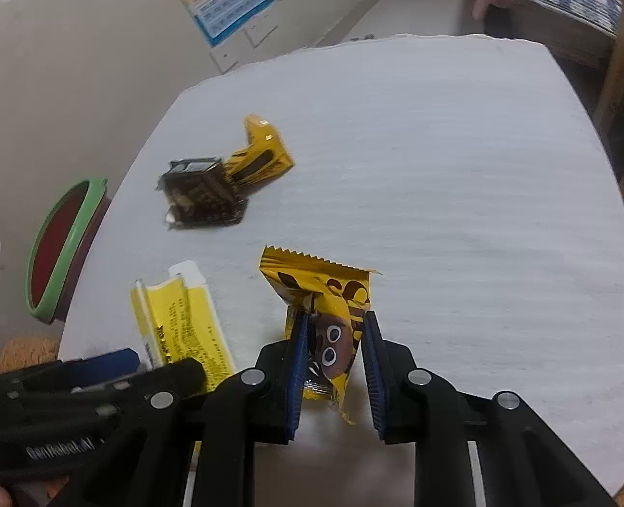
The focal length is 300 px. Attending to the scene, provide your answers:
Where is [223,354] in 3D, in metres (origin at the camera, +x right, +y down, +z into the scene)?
(-0.054, 0.060, 0.165)

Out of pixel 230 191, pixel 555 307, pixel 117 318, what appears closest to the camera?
pixel 555 307

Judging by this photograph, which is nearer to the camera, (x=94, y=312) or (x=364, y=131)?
(x=364, y=131)

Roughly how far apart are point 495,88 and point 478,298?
195mm

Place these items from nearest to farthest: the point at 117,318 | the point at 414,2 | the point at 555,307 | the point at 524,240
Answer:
the point at 555,307 → the point at 524,240 → the point at 117,318 → the point at 414,2

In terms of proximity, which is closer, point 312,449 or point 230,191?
point 312,449

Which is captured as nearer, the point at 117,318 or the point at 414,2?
the point at 117,318

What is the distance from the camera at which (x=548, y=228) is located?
136 mm

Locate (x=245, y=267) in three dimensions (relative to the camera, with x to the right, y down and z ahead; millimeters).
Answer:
(-46, 9, 203)

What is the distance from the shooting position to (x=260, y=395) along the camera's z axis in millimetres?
73

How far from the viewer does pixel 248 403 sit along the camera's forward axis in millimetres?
69

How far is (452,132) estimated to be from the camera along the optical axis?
190 millimetres

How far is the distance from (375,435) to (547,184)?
0.614 feet

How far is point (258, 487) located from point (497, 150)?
0.886 feet

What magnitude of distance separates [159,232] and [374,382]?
25.1cm

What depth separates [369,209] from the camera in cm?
18.7

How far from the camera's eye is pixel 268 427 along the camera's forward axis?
64 mm

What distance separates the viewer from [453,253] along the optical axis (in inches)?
6.09

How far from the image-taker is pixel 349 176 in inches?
8.05

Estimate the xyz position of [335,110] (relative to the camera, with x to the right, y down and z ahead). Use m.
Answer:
(0.020, -0.129, 0.244)

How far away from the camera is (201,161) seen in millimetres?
207

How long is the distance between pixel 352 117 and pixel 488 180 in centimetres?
12.5

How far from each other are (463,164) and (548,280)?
0.097 meters
